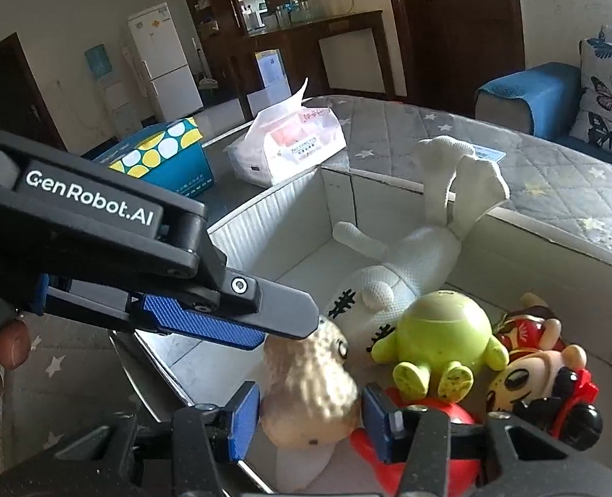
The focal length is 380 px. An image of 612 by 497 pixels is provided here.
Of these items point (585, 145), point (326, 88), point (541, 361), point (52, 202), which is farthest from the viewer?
point (326, 88)

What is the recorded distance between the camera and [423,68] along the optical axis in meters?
2.185

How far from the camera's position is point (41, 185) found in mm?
72

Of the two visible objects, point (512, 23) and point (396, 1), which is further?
point (396, 1)

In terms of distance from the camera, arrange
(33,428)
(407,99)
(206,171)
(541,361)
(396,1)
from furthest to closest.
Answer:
(407,99), (396,1), (206,171), (33,428), (541,361)

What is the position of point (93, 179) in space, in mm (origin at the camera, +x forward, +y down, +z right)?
(80, -18, -51)

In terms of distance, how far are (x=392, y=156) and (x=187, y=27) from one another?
4565 mm

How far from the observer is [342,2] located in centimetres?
222.1

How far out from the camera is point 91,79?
3525mm

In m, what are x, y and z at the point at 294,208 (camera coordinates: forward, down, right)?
(0.287, -0.030, -0.008)

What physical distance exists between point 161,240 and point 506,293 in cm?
20.8

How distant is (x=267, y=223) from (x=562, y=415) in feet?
0.730

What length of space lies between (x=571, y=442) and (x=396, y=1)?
2486 mm

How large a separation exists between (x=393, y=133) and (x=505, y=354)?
41.4 centimetres

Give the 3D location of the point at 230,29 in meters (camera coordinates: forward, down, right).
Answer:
(3.673, -2.505, -0.840)

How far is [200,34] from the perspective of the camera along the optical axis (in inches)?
156.00

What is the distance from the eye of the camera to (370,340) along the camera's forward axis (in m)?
0.182

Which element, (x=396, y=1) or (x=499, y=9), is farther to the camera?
(x=396, y=1)

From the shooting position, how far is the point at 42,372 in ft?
0.933

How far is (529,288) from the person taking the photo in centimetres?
19.8

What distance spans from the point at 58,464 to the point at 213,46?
4716 millimetres

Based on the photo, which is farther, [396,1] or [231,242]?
[396,1]

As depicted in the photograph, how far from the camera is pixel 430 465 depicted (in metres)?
0.063
